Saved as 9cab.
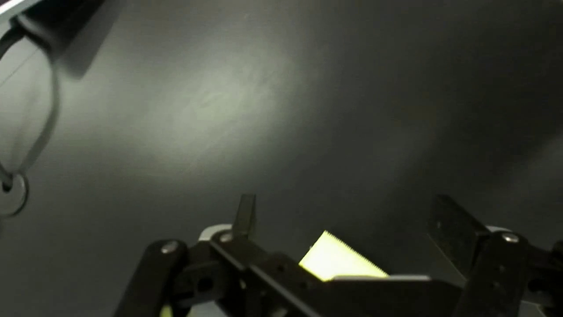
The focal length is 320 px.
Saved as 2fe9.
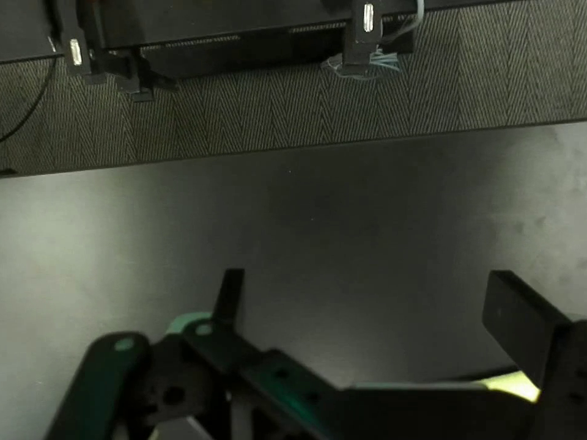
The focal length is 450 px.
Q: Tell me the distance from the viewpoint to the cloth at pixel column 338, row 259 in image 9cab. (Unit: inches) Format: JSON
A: {"result_in": 11.7}
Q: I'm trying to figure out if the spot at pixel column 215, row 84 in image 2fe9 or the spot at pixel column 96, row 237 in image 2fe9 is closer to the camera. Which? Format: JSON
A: {"result": "spot at pixel column 96, row 237 in image 2fe9"}
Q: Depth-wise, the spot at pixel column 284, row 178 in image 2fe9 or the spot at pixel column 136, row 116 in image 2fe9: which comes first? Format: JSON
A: {"result": "spot at pixel column 284, row 178 in image 2fe9"}
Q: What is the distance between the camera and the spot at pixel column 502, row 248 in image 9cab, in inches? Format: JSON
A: {"result_in": 4.2}
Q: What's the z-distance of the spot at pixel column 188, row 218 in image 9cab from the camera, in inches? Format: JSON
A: {"result_in": 14.3}
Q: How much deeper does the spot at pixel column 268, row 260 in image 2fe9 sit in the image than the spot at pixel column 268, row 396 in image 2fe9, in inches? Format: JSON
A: {"result_in": 14.0}
